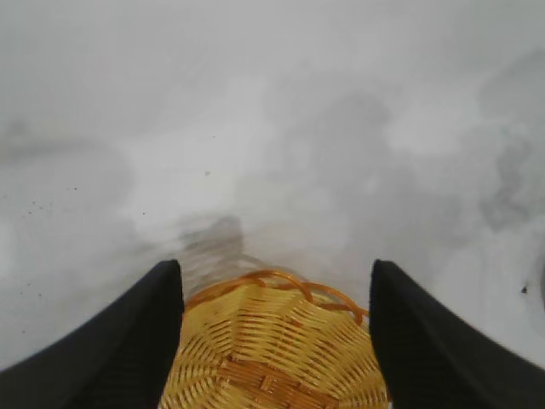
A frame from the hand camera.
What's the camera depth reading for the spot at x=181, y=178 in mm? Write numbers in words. Two hundred sixty-eight millimetres.
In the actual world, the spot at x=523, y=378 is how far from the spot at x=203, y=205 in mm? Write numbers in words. Two hundred nineteen millimetres.
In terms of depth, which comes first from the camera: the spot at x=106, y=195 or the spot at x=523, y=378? The spot at x=523, y=378.
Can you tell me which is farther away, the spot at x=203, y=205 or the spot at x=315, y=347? The spot at x=203, y=205.
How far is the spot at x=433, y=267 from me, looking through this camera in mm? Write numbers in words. Two hundred ninety-two millimetres.
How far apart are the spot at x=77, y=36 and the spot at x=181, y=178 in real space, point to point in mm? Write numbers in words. One hundred millimetres.
